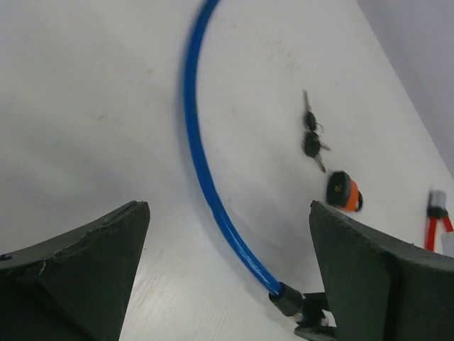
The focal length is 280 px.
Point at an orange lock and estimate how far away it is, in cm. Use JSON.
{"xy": [344, 195], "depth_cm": 34.2}
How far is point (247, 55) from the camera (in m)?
0.30
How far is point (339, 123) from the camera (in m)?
0.40
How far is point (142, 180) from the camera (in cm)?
22.2
